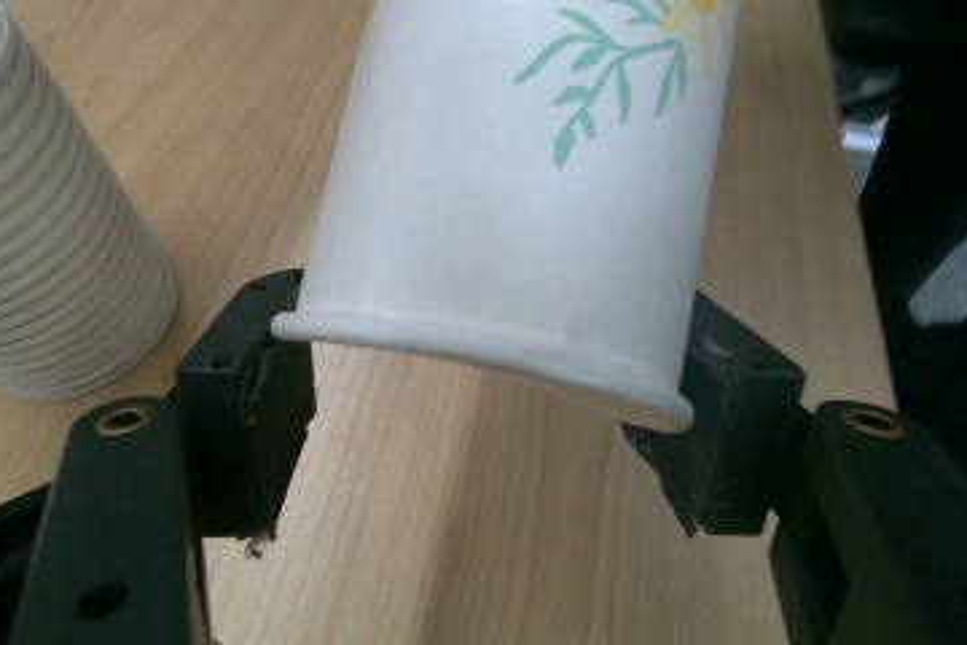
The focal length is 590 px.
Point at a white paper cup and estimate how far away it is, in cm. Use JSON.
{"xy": [509, 243], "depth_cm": 6.9}
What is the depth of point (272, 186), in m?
0.240
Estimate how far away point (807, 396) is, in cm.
18.8
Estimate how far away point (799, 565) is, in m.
0.073
